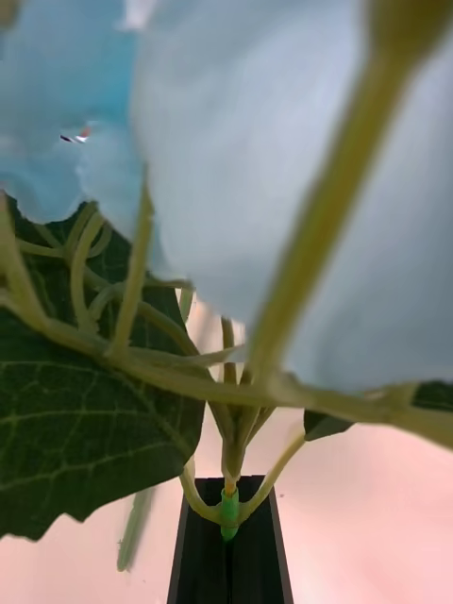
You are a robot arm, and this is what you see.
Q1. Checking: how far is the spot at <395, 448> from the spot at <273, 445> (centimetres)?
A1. About 5.3 centimetres apart.

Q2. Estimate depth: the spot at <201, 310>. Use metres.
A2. 0.189 metres or so.

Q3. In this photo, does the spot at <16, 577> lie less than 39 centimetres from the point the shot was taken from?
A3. yep

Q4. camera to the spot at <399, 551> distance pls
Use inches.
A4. Maybe 6.0 inches.

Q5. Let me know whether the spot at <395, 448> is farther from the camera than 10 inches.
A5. nope

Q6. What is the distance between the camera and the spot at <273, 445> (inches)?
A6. 6.8 inches, roughly.

